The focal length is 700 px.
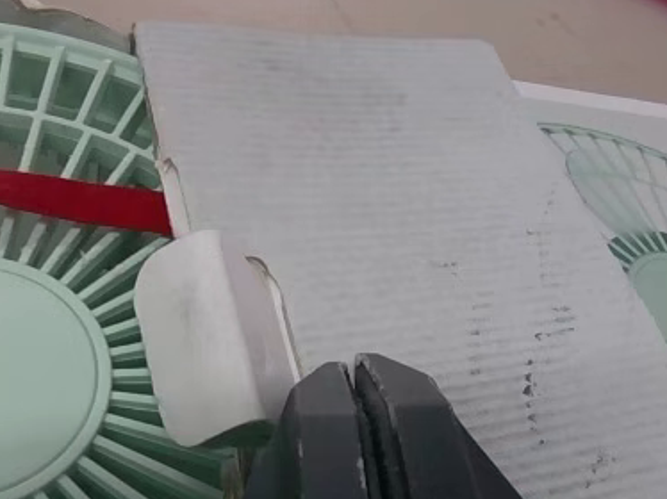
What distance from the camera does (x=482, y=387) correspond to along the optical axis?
11.2 cm

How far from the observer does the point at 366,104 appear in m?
0.14

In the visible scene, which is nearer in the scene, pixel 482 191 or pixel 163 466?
pixel 163 466

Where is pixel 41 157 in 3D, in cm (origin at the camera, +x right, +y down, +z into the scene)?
(-5.7, -1.8, 13.6)

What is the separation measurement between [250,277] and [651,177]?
0.12 m

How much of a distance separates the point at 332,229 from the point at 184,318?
38 mm

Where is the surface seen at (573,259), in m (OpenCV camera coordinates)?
(0.046, 0.002, 0.137)

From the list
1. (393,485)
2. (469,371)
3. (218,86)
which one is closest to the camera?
(393,485)

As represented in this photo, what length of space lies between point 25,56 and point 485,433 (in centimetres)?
11.2

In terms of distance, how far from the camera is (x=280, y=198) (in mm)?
125

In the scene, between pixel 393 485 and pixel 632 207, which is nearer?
pixel 393 485

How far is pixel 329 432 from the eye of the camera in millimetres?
72

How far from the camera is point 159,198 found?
125mm

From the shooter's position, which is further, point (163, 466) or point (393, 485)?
point (163, 466)

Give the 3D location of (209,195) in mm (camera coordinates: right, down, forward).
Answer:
(-21, -9, 120)

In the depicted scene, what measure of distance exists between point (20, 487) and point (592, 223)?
12.0cm

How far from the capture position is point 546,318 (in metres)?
0.12

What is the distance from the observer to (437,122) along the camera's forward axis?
0.15 metres

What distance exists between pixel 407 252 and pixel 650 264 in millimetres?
67

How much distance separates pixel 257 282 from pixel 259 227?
0.01m

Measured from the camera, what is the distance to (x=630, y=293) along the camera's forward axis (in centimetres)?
13.6

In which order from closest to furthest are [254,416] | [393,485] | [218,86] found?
[393,485], [254,416], [218,86]

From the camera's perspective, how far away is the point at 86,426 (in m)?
0.10
